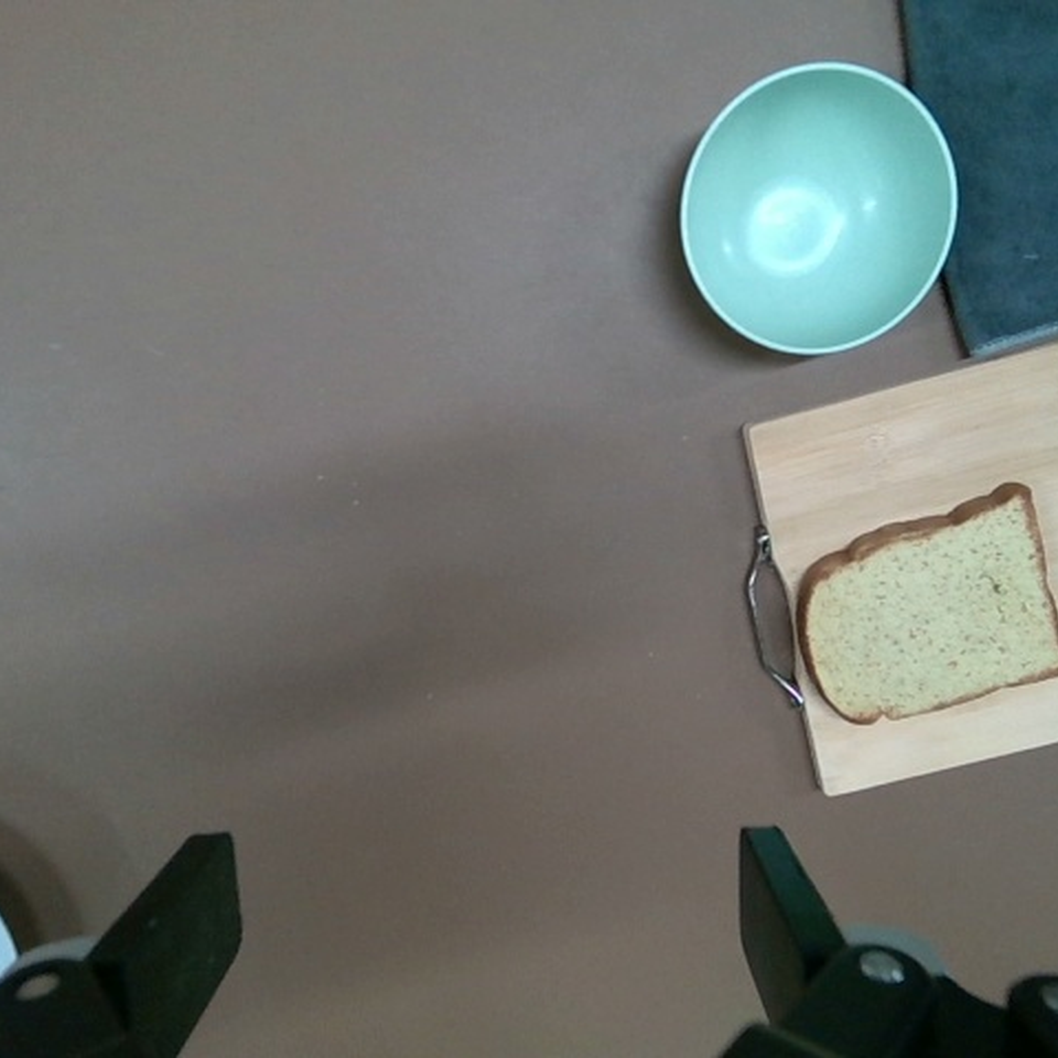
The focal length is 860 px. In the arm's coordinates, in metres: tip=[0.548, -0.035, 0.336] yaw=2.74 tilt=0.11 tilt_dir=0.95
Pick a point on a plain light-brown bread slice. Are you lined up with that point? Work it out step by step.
Plain light-brown bread slice: at (931, 616)
Spot straight below the gripper: (536, 507)
Error right in the image: about 0.225 m
Error up in the image: about -0.061 m
Image right, in the arm's axes = (cos(yaw), sin(yaw)) = (cos(2.74), sin(2.74)) = (-0.920, 0.391)
Image up, in the arm's axes = (-sin(yaw), cos(yaw)) = (-0.391, -0.920)
Move = error right * image right + error up * image up = 0.225 * (-0.920, 0.391) + (-0.061) * (-0.391, -0.920) = (-0.183, 0.144) m
Target = tip + move = (0.548, -0.035) + (-0.183, 0.144) = (0.365, 0.109) m
Length of the move = sqrt((-0.183)^2 + 0.144^2) = 0.233 m
Lined up (within 0.02 m)? 0.233 >= 0.02, so no
